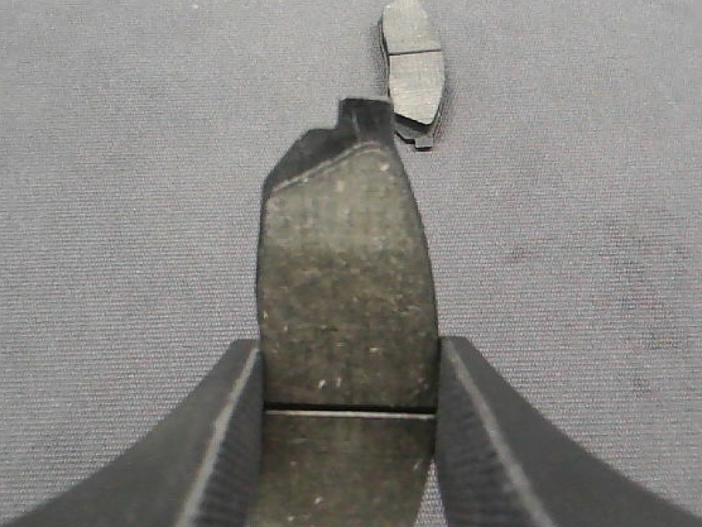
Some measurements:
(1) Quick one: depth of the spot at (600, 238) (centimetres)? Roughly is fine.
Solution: roughly 33 centimetres
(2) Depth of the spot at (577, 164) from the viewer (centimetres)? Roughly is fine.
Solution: roughly 35 centimetres
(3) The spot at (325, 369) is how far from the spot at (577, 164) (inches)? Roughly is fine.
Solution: roughly 11 inches
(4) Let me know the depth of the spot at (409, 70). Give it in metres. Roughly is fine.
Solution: roughly 0.36 metres
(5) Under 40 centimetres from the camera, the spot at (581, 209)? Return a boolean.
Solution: true
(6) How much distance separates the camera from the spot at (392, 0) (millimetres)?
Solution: roughly 402 millimetres
